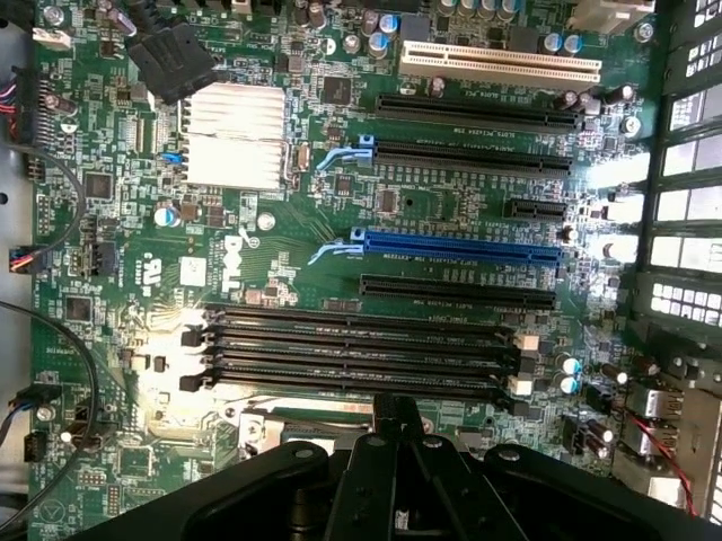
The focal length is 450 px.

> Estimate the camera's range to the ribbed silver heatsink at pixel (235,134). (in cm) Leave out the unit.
19.1
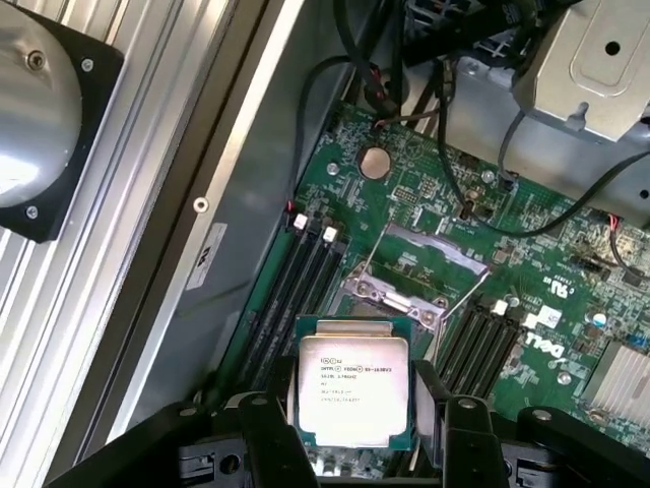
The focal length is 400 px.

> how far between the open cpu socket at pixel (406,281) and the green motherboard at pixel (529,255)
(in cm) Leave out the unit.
8.1
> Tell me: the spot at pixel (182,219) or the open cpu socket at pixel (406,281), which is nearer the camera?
spot at pixel (182,219)
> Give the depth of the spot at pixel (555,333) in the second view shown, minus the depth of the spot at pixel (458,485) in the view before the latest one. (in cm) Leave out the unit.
17.2
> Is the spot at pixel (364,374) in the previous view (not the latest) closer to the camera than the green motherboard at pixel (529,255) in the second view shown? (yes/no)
Yes
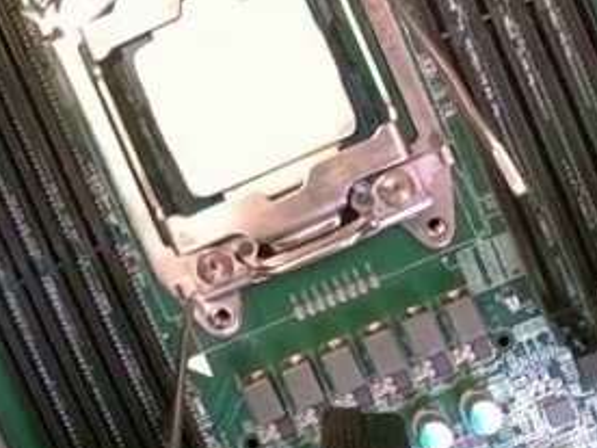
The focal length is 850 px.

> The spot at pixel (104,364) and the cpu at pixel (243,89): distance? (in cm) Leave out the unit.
7.4
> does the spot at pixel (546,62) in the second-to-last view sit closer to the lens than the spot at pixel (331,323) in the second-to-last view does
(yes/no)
No
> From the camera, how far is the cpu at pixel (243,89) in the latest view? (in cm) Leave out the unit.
19.3
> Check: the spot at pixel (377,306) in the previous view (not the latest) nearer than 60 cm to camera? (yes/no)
Yes
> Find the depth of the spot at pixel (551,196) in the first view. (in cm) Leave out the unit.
20.6
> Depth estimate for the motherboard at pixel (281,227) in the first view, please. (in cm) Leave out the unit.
20.5
